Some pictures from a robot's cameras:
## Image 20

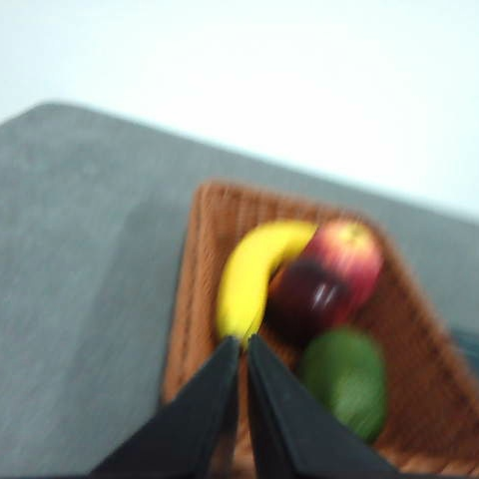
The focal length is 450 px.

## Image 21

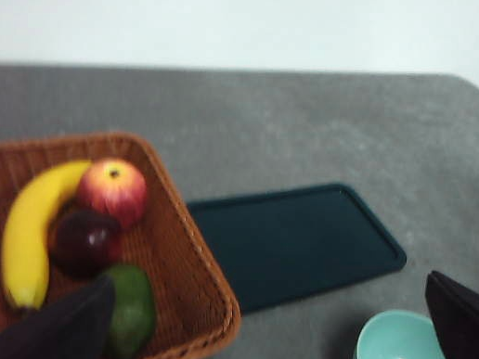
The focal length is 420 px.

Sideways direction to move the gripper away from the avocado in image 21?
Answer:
Right
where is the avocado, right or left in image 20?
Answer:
Right
